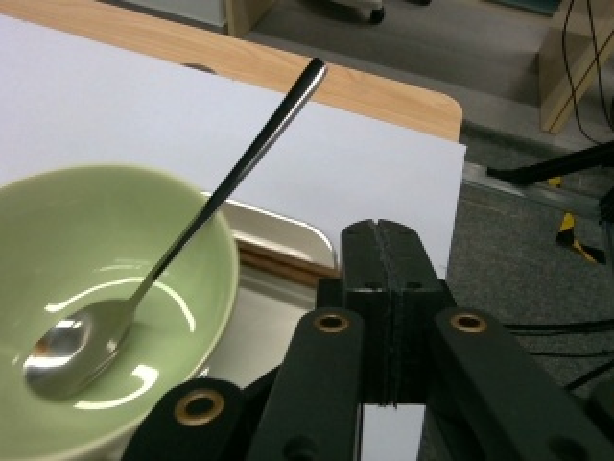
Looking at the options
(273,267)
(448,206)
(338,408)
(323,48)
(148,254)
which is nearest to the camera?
(338,408)

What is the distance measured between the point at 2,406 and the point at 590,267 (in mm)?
1189

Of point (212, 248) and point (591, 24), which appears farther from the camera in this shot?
point (591, 24)

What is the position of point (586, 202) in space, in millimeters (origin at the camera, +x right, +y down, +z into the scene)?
(800, -80, 1127)

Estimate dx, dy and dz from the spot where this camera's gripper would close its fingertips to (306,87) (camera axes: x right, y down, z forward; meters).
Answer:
(-0.018, -0.061, 0.048)

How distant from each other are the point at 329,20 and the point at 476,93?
26.43 inches

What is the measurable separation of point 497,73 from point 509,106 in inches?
8.11

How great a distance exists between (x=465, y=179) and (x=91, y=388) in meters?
1.150

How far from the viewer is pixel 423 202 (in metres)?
0.279

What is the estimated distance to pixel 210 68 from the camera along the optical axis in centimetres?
39.7

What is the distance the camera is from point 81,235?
0.671 feet

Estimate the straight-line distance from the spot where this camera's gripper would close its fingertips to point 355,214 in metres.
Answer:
0.160

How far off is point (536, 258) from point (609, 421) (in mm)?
1118

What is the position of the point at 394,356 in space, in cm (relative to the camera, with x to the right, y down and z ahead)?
(1.7, 2.4, 8.0)

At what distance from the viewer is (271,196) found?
0.275 m

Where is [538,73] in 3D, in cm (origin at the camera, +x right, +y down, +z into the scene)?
(89.8, -60.8, 154.1)

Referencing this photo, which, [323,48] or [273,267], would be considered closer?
[273,267]

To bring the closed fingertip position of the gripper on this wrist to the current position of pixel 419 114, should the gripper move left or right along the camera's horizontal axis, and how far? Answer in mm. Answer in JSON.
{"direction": "right", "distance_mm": 86}

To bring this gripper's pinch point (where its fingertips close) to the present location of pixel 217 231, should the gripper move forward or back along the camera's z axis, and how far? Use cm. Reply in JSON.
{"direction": "forward", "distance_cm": 6.8}

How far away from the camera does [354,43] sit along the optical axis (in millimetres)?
1578

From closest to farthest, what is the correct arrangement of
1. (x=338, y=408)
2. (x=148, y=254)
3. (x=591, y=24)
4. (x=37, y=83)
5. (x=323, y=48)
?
1. (x=338, y=408)
2. (x=148, y=254)
3. (x=37, y=83)
4. (x=591, y=24)
5. (x=323, y=48)

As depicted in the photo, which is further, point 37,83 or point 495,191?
point 495,191

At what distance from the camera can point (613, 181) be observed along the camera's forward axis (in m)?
1.199

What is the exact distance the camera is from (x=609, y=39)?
1.040 metres

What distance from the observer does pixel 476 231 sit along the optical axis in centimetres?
106.9

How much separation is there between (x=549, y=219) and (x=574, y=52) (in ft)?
1.584

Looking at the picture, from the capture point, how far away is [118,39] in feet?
1.365
